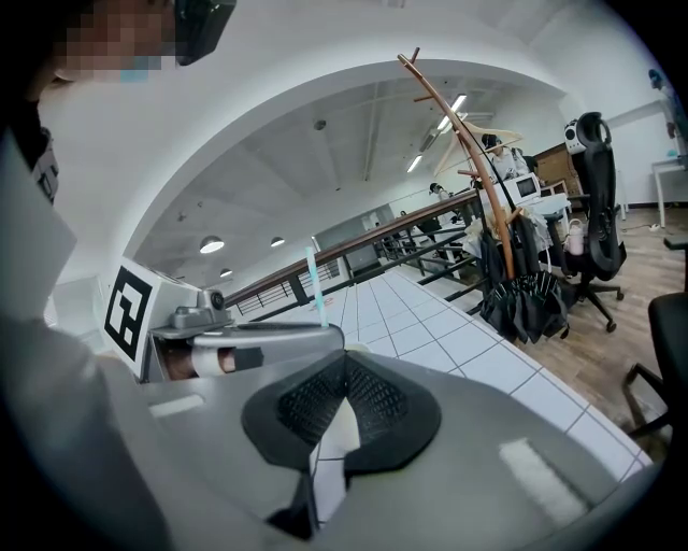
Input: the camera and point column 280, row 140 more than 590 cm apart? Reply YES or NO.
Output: NO
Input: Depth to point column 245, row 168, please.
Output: 272.7 cm
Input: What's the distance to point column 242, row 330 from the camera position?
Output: 10.9 cm
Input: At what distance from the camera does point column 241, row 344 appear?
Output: 8.6 cm
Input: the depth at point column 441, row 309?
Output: 30.1 cm
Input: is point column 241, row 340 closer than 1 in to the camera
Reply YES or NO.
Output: NO
